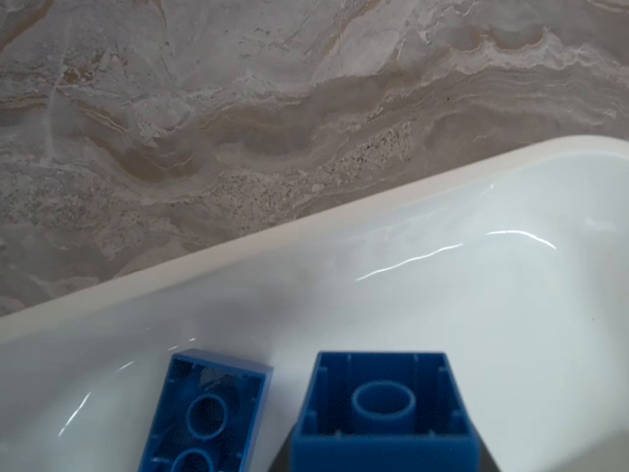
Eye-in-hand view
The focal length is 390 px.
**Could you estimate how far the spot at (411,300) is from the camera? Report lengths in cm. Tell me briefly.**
About 15.8cm.

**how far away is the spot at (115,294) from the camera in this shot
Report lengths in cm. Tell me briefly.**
10.3cm from the camera.

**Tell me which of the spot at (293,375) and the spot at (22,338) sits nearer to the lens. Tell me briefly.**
Closer: the spot at (22,338)

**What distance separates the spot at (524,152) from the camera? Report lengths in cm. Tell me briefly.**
Close to 10.2cm.

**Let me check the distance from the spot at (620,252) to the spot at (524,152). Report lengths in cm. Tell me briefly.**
Around 6.7cm, point to point.

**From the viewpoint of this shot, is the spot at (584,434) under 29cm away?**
Yes.

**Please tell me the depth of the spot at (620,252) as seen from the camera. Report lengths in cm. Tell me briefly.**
12.9cm, roughly.

